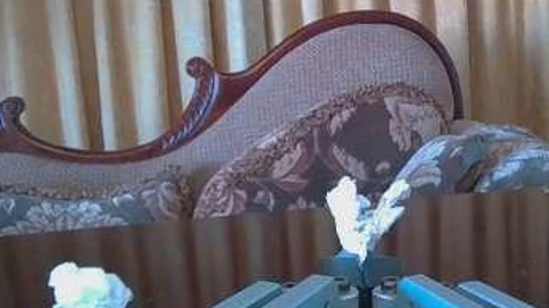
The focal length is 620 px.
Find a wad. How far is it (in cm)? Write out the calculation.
Position in the image: (88, 289)
Opposite edges: (50, 287), (132, 297)
Span in the image = sqrt((132 - 50)^2 + (297 - 287)^2) = 83 px
True span ≈ 6.4 cm
Depth = focal length * true span / span in the image = 620 * 6.4 / 83 = 47.8 cm
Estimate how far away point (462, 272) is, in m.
0.541
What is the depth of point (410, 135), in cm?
167.4
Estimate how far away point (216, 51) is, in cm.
239.6
